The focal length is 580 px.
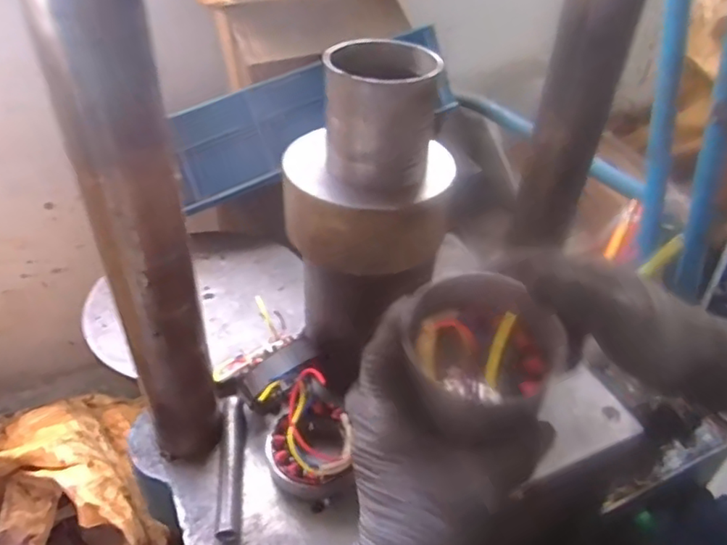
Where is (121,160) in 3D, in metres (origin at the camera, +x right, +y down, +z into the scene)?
(-0.152, -0.071, 0.365)

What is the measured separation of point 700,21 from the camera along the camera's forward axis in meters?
0.99

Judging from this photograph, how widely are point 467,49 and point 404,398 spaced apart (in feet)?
3.27

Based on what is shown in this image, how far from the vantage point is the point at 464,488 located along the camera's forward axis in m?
0.34

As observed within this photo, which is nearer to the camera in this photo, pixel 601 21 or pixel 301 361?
pixel 601 21

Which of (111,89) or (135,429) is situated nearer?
(111,89)

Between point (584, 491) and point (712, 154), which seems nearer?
point (712, 154)

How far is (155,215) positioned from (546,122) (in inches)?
14.20

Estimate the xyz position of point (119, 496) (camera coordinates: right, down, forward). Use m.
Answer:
(-0.274, 0.252, 0.653)

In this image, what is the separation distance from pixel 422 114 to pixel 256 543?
1.270ft

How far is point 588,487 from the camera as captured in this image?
2.539 feet

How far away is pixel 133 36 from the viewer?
32.8 centimetres

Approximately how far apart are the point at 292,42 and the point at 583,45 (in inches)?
16.08

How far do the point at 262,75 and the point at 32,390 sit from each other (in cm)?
78.1

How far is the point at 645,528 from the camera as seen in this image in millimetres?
748

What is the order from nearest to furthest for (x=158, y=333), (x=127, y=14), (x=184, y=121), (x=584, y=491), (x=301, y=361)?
(x=127, y=14) → (x=158, y=333) → (x=301, y=361) → (x=184, y=121) → (x=584, y=491)

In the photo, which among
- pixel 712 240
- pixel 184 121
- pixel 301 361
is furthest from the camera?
pixel 712 240

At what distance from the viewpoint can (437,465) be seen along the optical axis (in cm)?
34.1

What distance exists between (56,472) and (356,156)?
540mm

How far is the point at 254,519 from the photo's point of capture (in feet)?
1.70

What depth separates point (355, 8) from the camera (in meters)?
0.80

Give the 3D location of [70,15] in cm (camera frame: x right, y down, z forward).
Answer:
(-15.7, -13.8, 31.2)

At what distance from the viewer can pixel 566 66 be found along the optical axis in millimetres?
510
